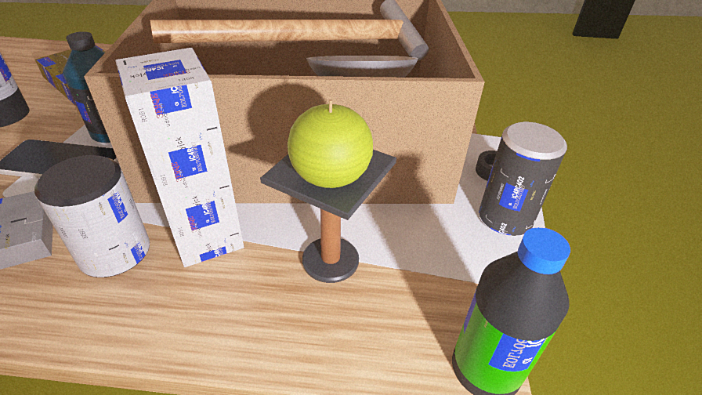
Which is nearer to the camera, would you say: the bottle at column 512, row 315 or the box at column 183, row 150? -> bottle
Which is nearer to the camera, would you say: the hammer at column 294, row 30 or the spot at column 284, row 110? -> spot at column 284, row 110
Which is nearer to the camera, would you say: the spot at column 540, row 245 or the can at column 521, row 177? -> spot at column 540, row 245
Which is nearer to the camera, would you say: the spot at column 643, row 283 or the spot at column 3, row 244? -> spot at column 3, row 244
